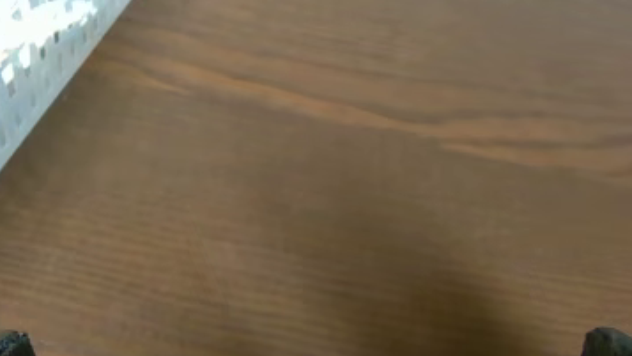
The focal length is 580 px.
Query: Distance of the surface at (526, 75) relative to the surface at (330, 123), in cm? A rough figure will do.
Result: Approx. 15 cm
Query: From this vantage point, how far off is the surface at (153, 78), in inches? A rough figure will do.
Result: Approx. 13 in
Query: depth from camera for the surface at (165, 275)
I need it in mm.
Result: Approx. 244 mm
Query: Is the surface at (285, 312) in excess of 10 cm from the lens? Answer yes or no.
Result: Yes
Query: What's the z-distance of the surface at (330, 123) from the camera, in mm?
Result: Approx. 319 mm
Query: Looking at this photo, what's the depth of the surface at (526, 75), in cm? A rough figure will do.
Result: Approx. 38 cm
